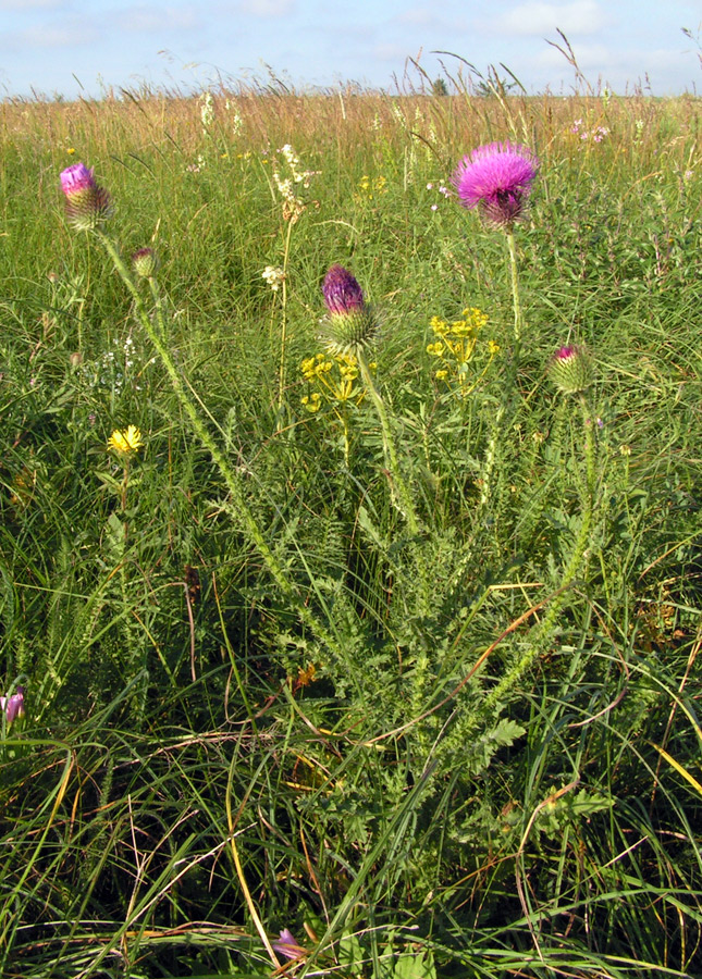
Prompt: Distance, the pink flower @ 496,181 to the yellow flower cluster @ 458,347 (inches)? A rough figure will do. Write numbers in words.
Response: Six inches

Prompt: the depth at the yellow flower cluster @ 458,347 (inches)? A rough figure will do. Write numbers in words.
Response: Thirty inches

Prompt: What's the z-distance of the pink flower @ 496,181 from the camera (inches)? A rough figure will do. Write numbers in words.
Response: Twenty-six inches

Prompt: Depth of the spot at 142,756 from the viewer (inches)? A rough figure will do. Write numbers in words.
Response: Twenty inches

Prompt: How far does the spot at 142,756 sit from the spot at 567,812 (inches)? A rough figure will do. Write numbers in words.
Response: Eight inches

